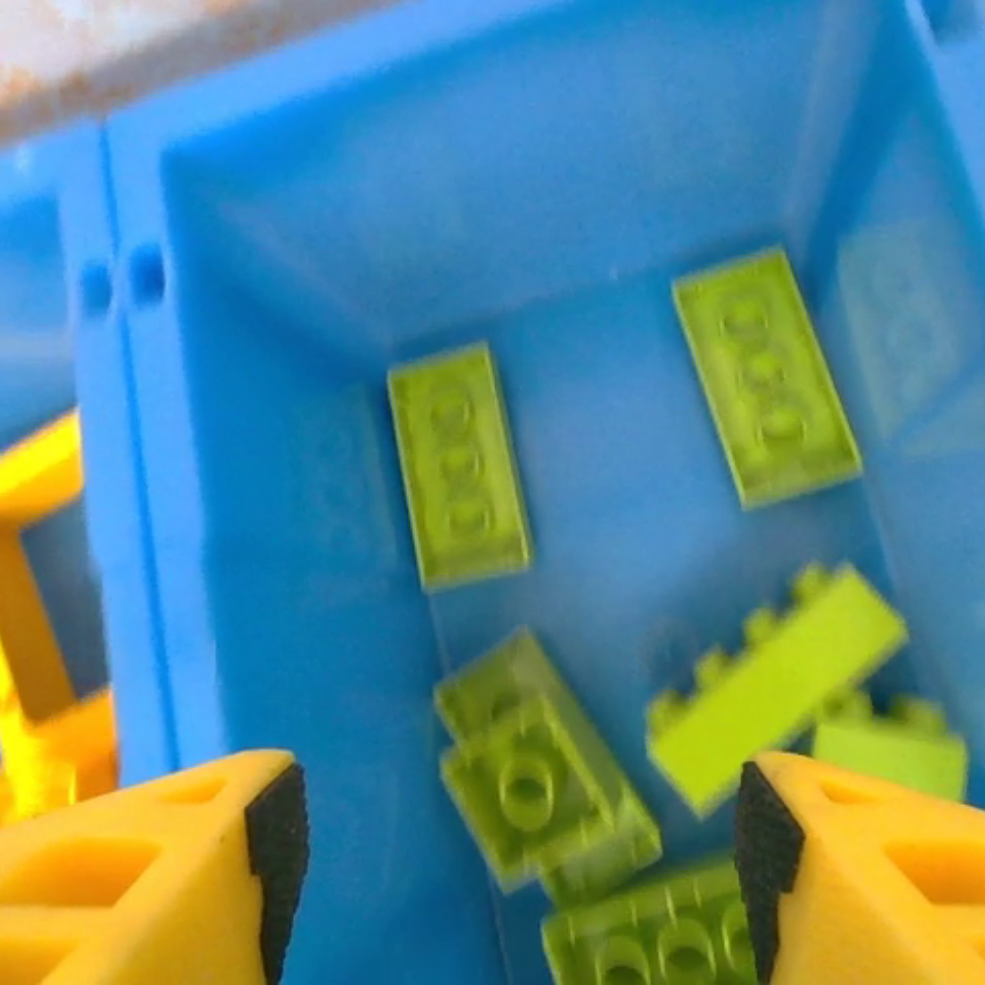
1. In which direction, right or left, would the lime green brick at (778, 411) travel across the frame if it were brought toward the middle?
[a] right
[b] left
b
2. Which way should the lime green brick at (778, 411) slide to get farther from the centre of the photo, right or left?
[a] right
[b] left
a
